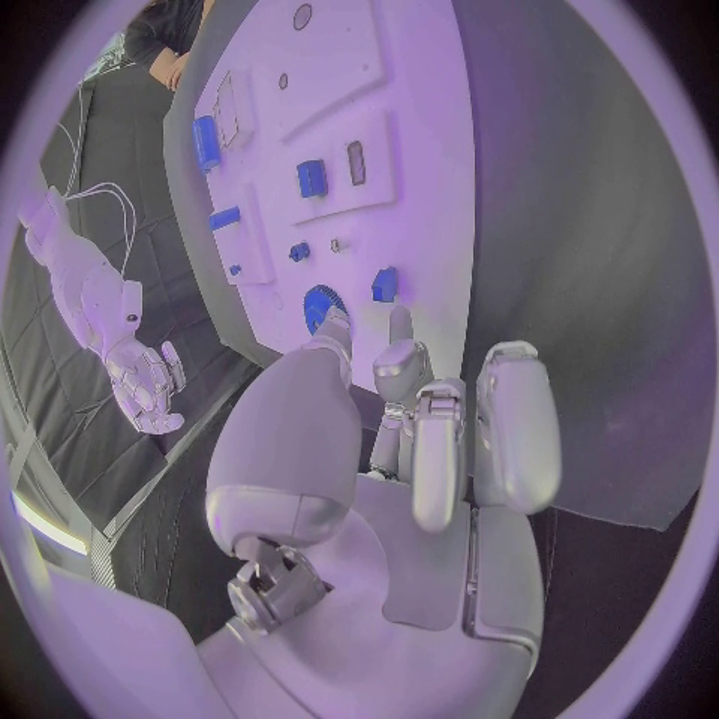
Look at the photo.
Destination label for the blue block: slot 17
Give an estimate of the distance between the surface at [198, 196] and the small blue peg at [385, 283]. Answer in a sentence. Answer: distance from the surface at [198, 196] to the small blue peg at [385, 283] is roughly 447 mm
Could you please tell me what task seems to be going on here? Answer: Picking up or placing blue parts
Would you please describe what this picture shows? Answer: A robotic hand reaches toward blue parts on a pale table with flat boards, while another robotic arm and part of a person are visible to the left.
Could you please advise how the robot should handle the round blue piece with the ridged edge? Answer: Grip it gently by its edges
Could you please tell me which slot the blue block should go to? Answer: Slot 17
